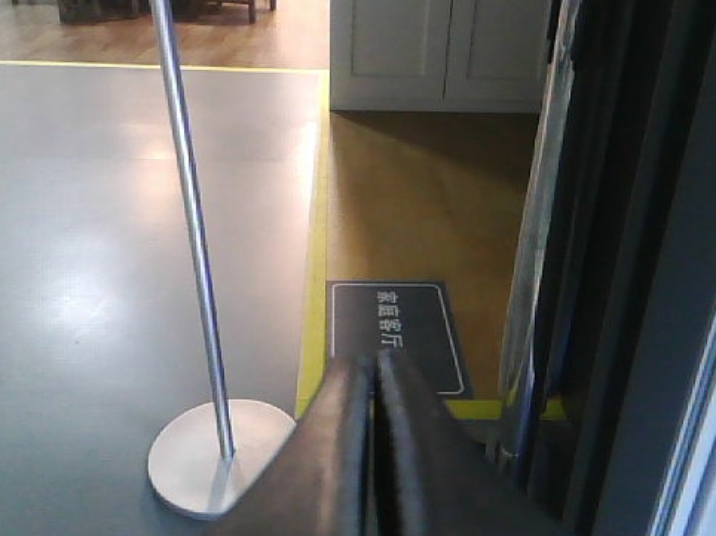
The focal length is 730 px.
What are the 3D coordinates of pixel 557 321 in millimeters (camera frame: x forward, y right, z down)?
(1102, 297, 80)

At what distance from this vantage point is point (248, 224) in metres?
2.06

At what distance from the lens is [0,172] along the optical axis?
2361 mm

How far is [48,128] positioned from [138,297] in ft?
3.94

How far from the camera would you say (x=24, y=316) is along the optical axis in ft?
5.59

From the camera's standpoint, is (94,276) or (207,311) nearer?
(207,311)

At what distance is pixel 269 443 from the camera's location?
131.2 centimetres

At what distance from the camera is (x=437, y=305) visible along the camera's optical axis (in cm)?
177.8

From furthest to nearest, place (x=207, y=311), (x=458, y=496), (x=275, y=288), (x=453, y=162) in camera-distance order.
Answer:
1. (x=453, y=162)
2. (x=275, y=288)
3. (x=207, y=311)
4. (x=458, y=496)

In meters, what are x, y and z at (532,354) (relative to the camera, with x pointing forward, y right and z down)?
(1.128, 0.265, 0.131)

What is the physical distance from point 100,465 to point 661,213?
4.071 ft

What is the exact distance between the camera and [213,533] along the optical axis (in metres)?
0.07

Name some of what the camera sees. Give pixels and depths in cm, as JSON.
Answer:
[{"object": "pole stand", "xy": [220, 458], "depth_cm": 132.6}]

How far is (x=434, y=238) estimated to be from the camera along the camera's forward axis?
2064mm

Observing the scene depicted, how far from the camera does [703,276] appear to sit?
14.19 inches

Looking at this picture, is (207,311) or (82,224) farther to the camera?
(82,224)

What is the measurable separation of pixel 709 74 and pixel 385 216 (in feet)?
6.02

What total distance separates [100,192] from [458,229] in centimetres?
108.1
